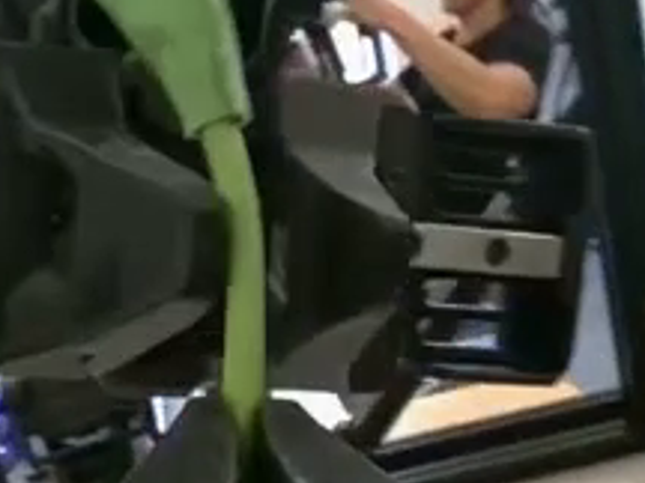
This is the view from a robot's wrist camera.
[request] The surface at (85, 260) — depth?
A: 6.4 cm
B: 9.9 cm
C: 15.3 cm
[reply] C
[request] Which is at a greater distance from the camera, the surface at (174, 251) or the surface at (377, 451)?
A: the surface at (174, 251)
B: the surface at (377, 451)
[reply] B
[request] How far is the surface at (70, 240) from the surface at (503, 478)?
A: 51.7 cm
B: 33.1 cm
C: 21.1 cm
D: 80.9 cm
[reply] A
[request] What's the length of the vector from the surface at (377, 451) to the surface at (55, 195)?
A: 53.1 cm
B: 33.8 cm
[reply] A
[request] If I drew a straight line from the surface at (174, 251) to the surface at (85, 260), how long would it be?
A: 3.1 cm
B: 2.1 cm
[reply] A
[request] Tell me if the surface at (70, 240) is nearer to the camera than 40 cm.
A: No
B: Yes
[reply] B
